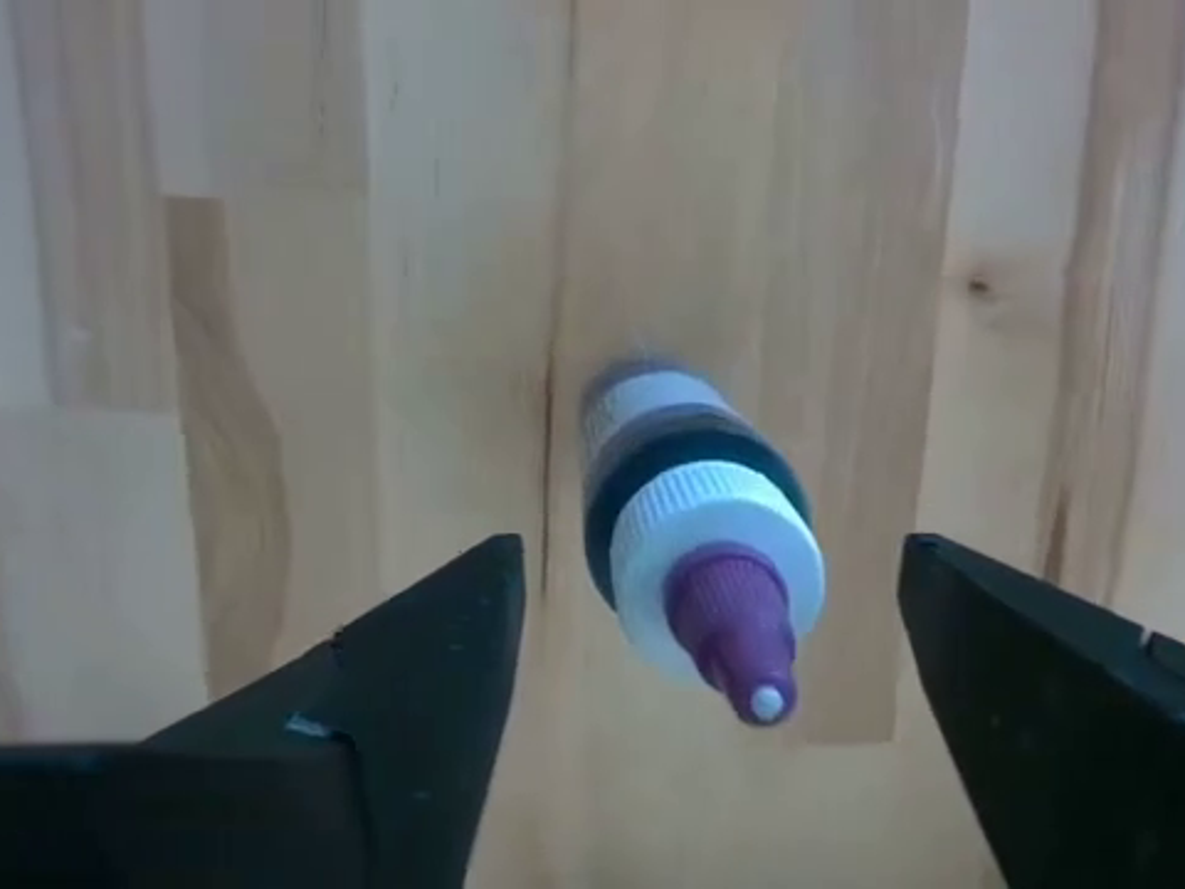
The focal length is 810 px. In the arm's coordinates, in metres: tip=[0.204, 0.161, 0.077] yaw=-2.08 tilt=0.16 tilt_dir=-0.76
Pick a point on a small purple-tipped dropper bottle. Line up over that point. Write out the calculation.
Small purple-tipped dropper bottle: at (692, 544)
Spot straight below the gripper: (732, 578)
Error right in the picture ~ -0.007 m
Error up in the picture ~ 0.008 m
Picture right, in the arm's axes = (cos(yaw), sin(yaw)) = (cos(-2.08), sin(-2.08)) = (-0.487, -0.873)
Picture up, in the arm's axes = (-sin(yaw), cos(yaw)) = (0.873, -0.487)
Move = error right * picture right + error up * picture up = -0.007 * (-0.487, -0.873) + 0.008 * (0.873, -0.487) = (0.010, 0.002) m
New position = tip + move = (0.204, 0.161) + (0.010, 0.002) = (0.214, 0.163) m
Length of the move = sqrt(0.010**2 + 0.002**2) = 0.010 m
Lined up before the move (within 0.02 m)? 0.010 < 0.02, so yes
